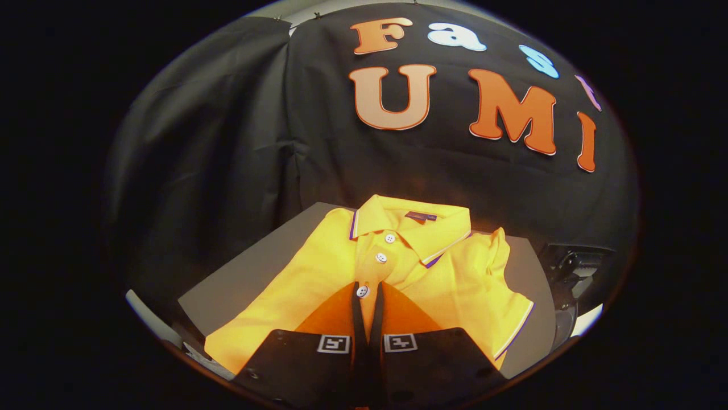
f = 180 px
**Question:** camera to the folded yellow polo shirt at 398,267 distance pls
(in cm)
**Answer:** 19.9 cm

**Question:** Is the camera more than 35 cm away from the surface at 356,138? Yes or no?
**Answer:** yes

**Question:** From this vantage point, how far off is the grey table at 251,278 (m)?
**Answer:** 0.209 m

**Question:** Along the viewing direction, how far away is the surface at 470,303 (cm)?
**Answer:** 13.8 cm

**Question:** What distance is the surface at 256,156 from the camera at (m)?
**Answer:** 0.602 m

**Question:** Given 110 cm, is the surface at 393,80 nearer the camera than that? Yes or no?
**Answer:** yes

